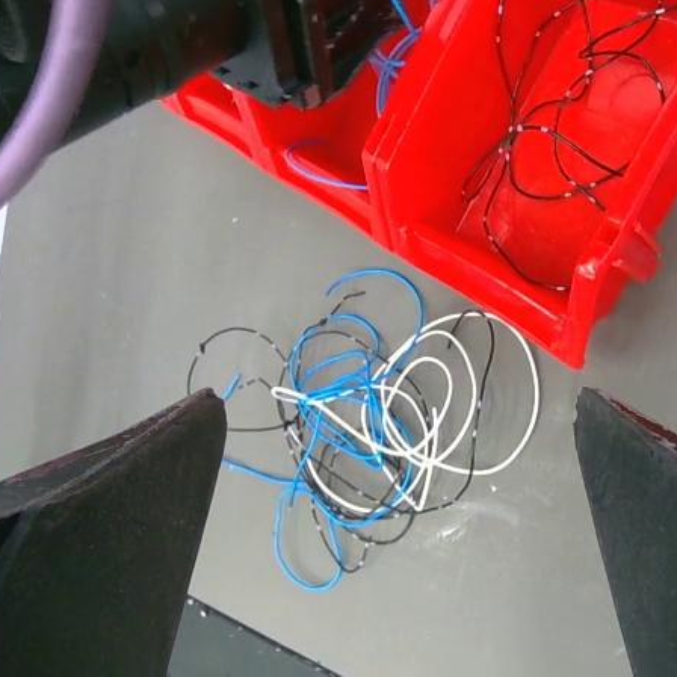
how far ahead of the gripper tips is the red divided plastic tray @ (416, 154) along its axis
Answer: 6.4 inches
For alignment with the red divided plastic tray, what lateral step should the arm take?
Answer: right 0.2 inches
